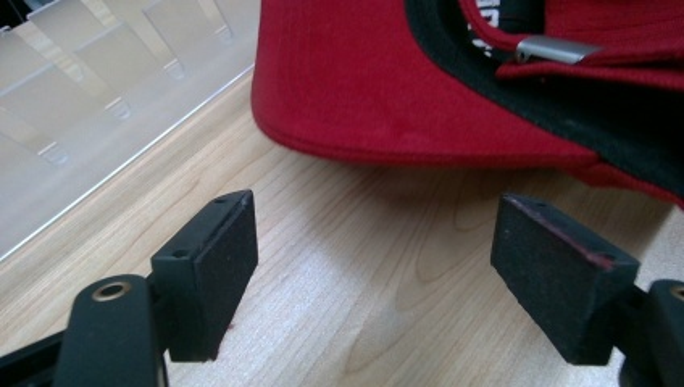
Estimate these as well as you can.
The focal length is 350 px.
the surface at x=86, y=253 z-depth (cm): 17.6
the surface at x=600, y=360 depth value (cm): 7.4
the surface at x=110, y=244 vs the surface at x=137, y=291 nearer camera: surface at x=137, y=291
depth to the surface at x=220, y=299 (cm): 8.1
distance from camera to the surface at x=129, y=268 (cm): 17.6
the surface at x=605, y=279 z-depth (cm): 6.8
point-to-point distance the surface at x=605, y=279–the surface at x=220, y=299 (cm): 8.1
